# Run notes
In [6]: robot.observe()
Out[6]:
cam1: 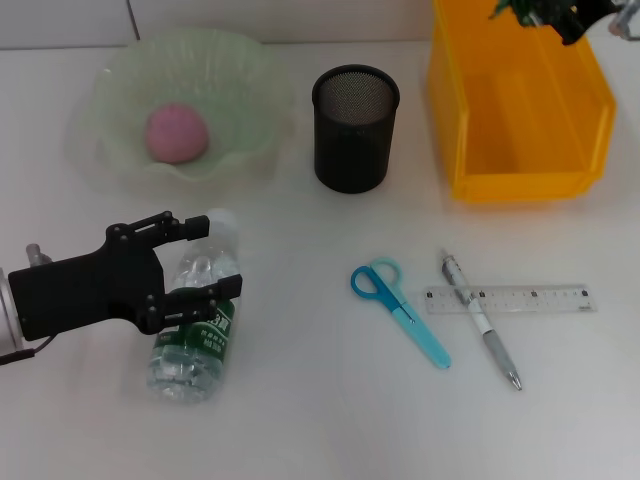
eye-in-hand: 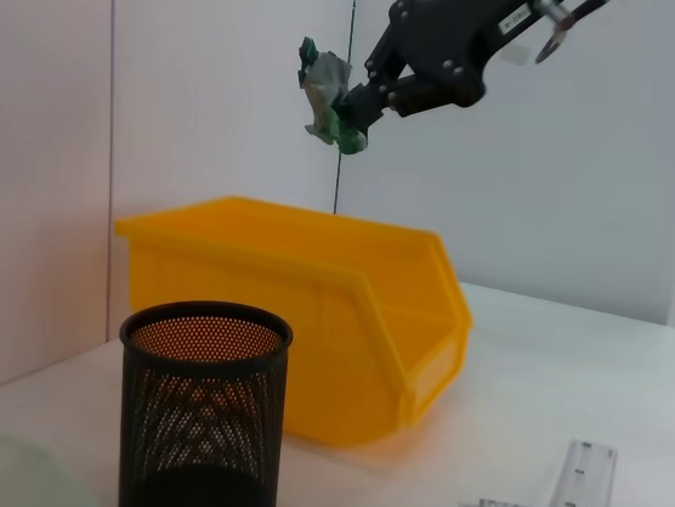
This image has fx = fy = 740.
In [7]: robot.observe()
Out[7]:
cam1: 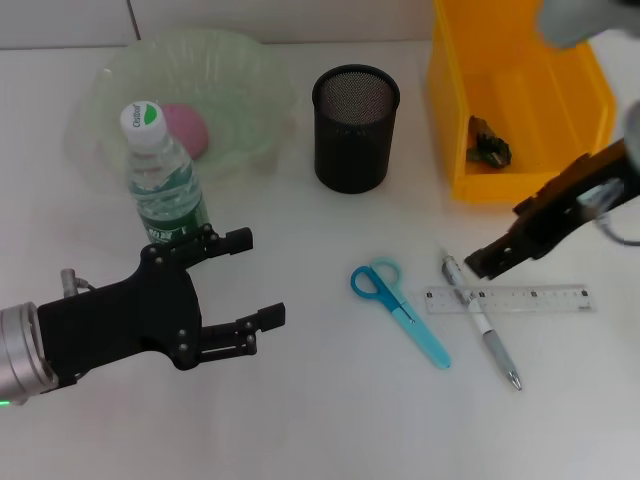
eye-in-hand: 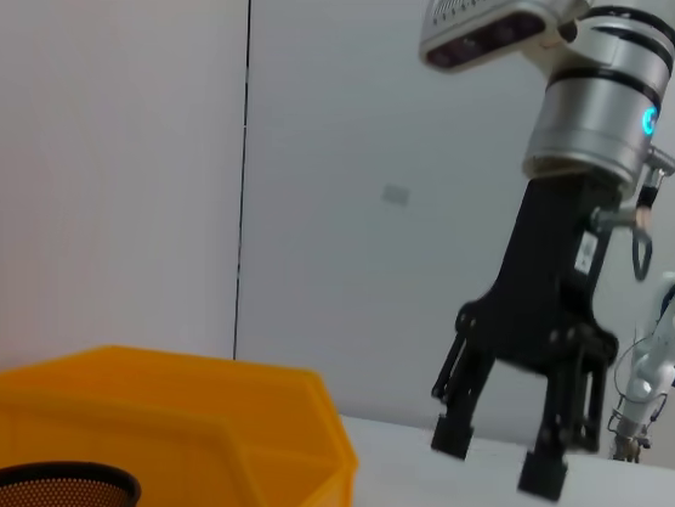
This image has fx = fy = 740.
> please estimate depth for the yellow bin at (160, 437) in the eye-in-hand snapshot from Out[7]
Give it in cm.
41.4 cm
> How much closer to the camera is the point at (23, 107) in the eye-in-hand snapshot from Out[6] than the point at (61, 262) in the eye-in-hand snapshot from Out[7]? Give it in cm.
14.1 cm
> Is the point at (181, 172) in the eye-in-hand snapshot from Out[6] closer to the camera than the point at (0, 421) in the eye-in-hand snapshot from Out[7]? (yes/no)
no
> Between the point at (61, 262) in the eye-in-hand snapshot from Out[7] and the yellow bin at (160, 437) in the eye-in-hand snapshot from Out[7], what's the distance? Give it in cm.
25.9 cm
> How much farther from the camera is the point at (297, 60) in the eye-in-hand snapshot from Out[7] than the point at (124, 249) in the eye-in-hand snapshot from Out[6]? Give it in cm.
28.6 cm
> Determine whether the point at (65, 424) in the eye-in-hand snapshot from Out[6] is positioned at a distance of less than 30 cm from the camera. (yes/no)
no
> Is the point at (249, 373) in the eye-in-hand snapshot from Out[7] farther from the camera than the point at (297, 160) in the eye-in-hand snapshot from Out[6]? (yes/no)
no
